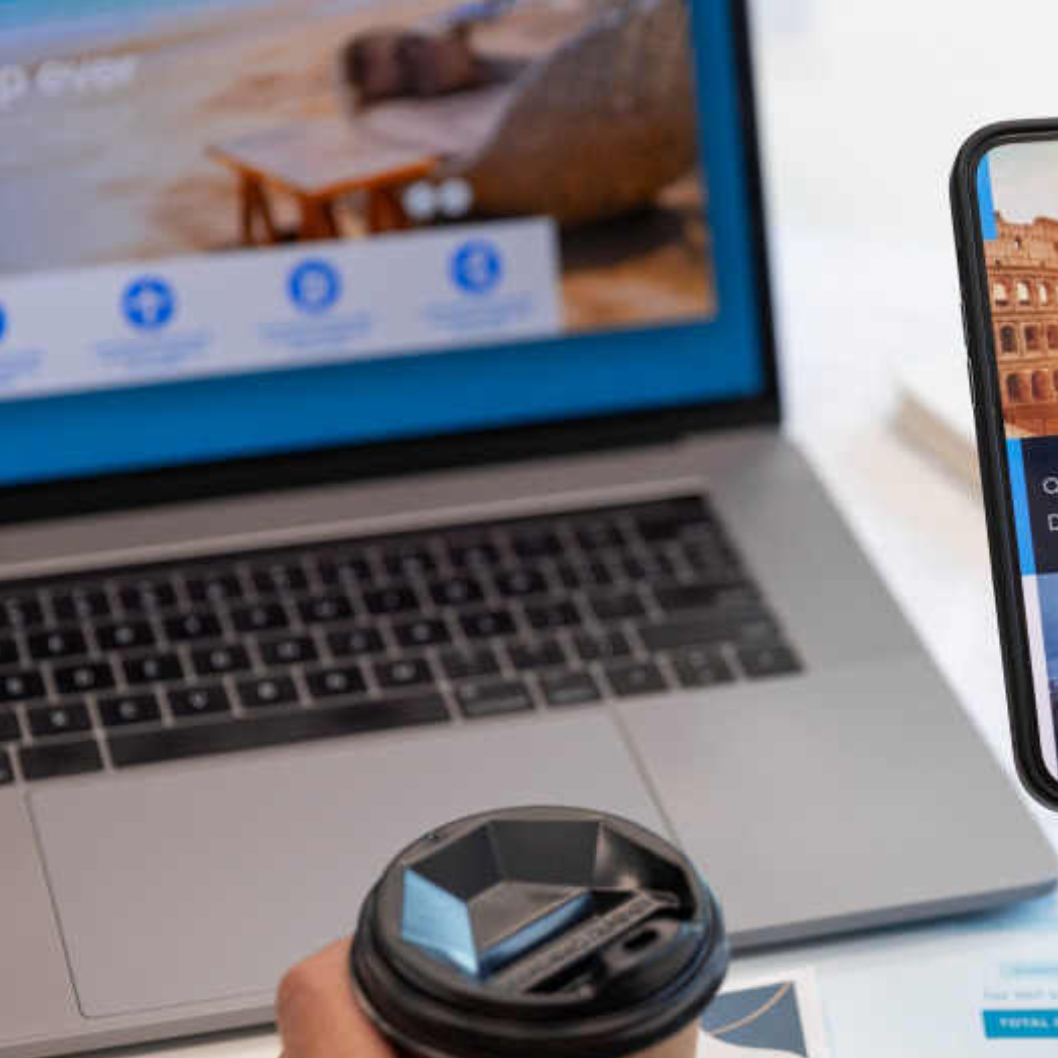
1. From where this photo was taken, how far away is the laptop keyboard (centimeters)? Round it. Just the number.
63
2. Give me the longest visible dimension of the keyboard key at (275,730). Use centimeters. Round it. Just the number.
9
